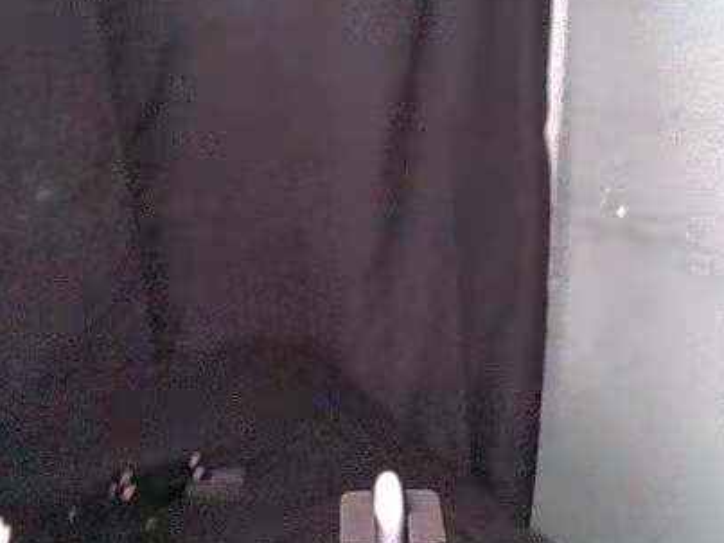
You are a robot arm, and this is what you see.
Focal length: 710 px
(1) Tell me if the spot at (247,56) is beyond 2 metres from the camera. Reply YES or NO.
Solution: NO
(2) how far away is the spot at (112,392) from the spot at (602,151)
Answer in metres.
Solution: approximately 0.604 metres
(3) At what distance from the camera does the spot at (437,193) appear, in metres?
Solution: approximately 0.845 metres
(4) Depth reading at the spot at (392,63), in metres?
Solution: approximately 0.784 metres
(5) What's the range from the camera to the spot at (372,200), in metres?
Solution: approximately 0.840 metres
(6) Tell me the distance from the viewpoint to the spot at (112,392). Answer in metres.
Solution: approximately 0.776 metres
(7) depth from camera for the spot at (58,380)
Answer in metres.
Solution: approximately 0.789 metres
